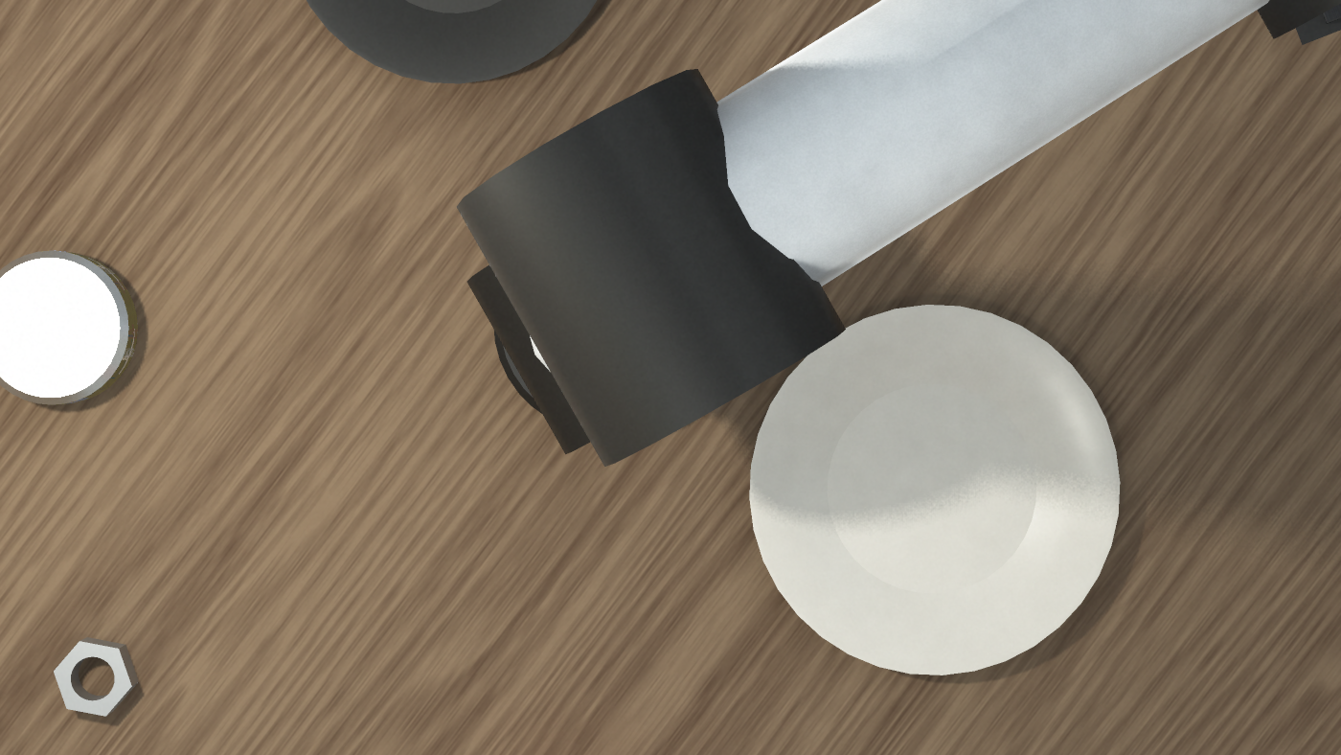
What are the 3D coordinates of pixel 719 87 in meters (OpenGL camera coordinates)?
(0.028, 0.163, -1.518)

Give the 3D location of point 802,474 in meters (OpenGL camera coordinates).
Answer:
(0.074, -0.054, -1.512)

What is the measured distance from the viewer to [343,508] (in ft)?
4.988

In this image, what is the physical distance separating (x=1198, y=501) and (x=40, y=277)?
2.156 ft

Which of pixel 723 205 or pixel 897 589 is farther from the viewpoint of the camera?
pixel 897 589

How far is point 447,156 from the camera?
4.979 ft

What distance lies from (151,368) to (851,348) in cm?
39.3

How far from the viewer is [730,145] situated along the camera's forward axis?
0.868 m

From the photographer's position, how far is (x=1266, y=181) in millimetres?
1521

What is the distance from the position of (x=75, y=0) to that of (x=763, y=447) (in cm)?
46.1

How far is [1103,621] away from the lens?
1.524 meters

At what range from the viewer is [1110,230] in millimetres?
1521

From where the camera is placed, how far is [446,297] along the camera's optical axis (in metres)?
1.519

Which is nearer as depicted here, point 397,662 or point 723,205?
point 723,205

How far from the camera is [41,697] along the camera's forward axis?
4.989 ft

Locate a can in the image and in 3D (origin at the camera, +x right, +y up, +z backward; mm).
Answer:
[63, 328], at (-333, 27, -1483)

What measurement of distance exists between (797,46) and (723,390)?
70.0 centimetres
